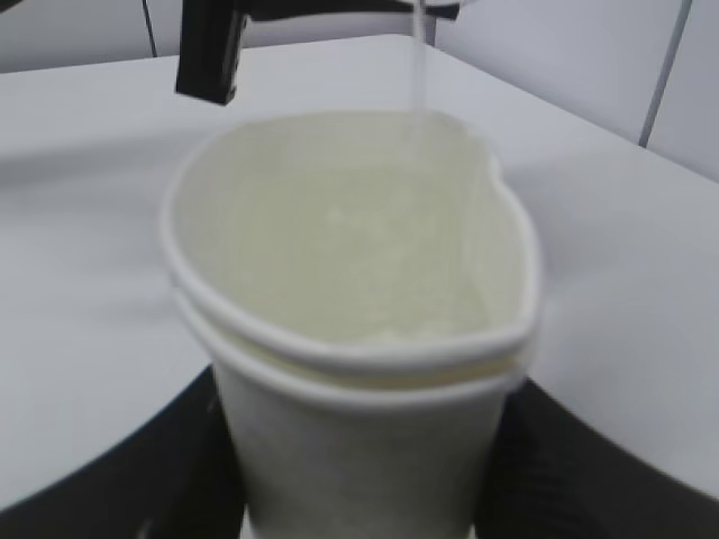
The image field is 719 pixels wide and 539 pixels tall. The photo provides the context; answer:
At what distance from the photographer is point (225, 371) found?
9.6 cm

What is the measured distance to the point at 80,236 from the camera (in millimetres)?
333

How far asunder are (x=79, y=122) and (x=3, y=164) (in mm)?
90

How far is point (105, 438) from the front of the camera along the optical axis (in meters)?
0.208

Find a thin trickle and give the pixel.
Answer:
(419, 67)

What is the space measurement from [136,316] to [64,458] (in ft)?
0.263

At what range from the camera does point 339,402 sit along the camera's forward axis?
0.227ft

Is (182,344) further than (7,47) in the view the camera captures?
No

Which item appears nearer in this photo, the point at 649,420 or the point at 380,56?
the point at 649,420

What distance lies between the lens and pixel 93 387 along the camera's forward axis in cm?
23.0

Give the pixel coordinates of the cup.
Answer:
(360,370)

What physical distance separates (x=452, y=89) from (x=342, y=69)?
0.484 feet

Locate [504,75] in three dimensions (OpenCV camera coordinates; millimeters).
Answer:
(148, -180, 575)

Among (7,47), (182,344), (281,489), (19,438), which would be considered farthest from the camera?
(7,47)

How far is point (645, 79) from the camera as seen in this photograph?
0.419 meters

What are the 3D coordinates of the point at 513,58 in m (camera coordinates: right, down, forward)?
(0.153, -0.191, 0.557)

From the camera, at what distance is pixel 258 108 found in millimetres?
526

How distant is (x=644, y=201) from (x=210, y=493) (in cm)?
35.3

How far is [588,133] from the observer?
45.9cm
